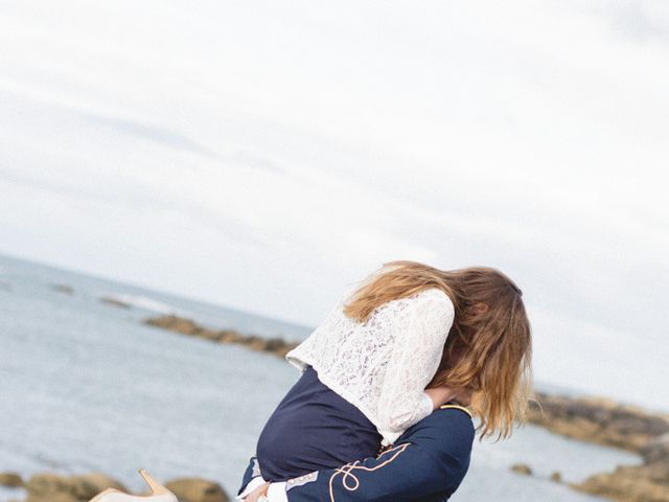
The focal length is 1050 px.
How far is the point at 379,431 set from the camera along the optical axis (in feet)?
8.56

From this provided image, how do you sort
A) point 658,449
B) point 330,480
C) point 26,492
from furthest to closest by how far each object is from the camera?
point 658,449, point 26,492, point 330,480

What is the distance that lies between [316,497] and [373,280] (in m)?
0.57

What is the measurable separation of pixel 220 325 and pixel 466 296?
7389cm

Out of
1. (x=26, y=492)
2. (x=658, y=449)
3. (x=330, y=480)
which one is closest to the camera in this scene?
(x=330, y=480)

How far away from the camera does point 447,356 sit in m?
2.75

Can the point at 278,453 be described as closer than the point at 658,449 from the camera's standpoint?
Yes

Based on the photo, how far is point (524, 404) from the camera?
2.82m

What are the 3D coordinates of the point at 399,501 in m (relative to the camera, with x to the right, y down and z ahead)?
(0.16, 0.61, 2.54)

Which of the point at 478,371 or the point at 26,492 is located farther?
the point at 26,492

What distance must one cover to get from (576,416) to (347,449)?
1795 inches

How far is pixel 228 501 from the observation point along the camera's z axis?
1493 centimetres

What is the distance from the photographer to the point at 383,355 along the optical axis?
261 cm

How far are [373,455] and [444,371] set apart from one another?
0.29m

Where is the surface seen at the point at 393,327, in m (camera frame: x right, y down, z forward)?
(0.15, 0.19, 2.58)

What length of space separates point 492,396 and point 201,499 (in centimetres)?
1224

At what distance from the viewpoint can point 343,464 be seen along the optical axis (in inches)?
103

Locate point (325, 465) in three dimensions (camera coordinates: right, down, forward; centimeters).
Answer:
(-2, 54, 263)

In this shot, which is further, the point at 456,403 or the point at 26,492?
the point at 26,492

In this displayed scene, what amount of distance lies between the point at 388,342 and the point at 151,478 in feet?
2.18

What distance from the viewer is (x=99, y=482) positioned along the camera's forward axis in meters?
13.8

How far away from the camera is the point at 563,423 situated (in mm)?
45312

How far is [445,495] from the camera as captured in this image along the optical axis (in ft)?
8.70
